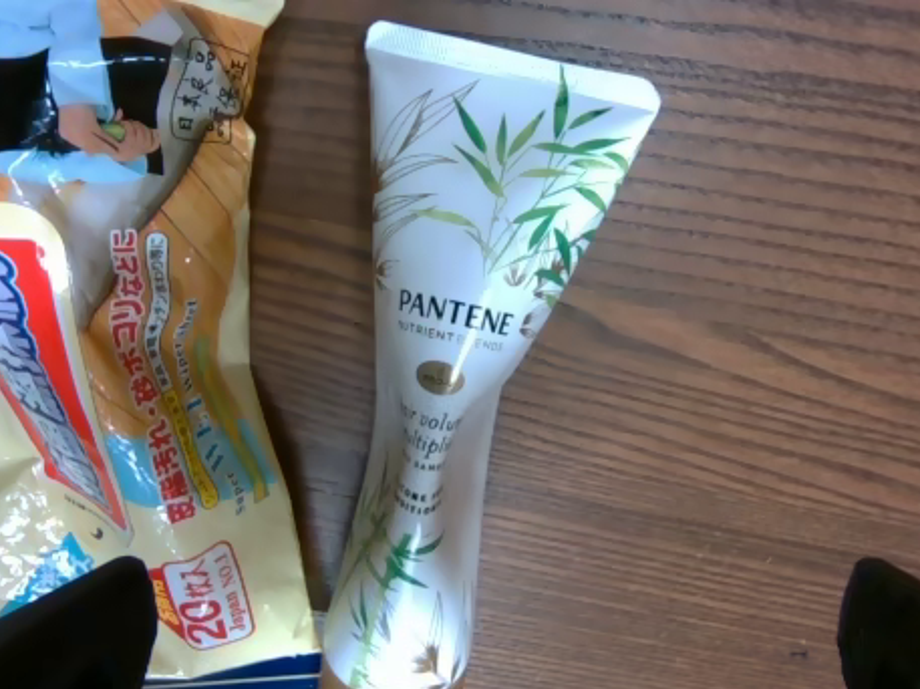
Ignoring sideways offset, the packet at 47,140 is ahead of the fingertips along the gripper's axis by 7 centimeters.
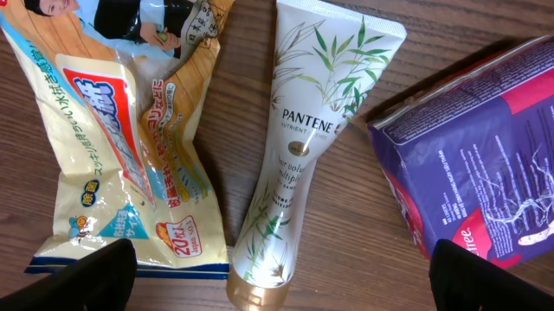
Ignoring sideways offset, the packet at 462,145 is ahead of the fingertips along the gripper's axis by 7 centimeters.
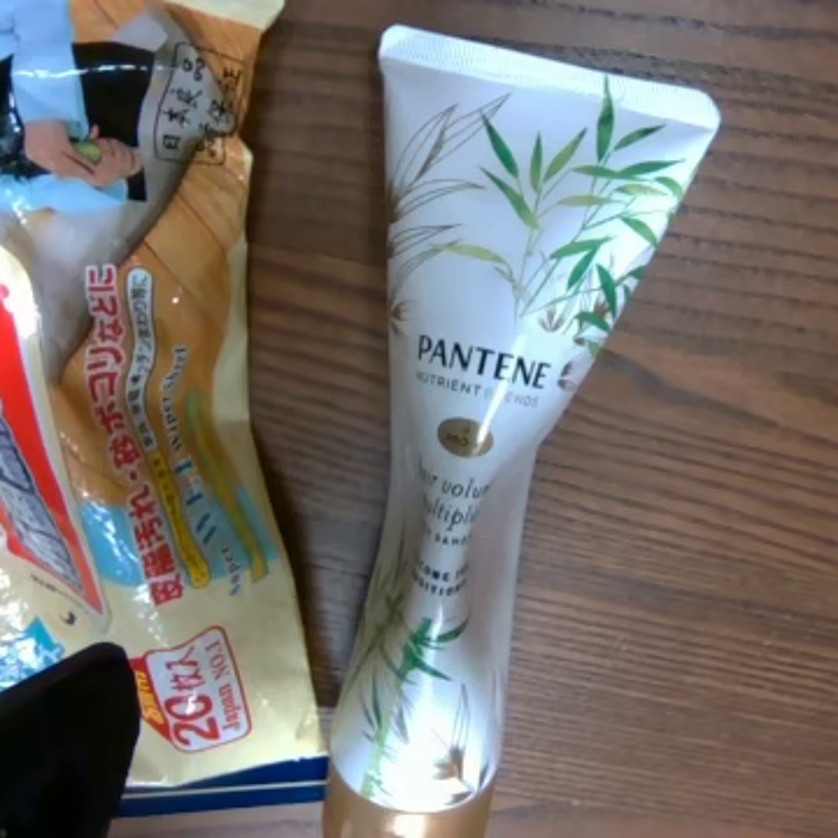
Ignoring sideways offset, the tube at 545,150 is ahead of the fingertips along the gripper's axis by 10 centimeters.
